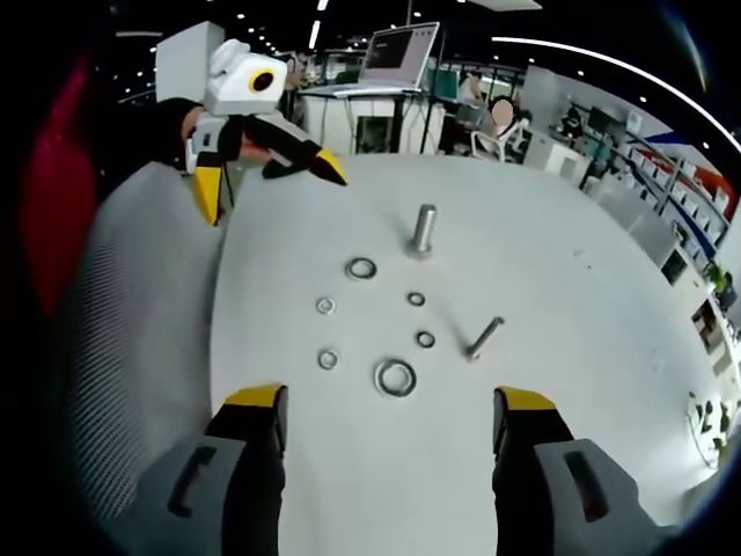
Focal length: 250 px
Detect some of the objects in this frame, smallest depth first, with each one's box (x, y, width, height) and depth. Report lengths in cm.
- metal ring washer: [374, 359, 43, 38]; 18.8 cm
- metal ring washer: [317, 349, 25, 22]; 19.7 cm
- small metal screw: [465, 316, 40, 44]; 20.3 cm
- metal ring washer: [416, 330, 20, 19]; 21.9 cm
- metal ring washer: [316, 297, 21, 18]; 23.6 cm
- metal ring washer: [408, 292, 18, 15]; 25.1 cm
- metal ring washer: [345, 257, 32, 23]; 27.4 cm
- large metal bolt: [408, 204, 30, 55]; 28.4 cm
- white chair: [470, 119, 59, 43]; 176.0 cm

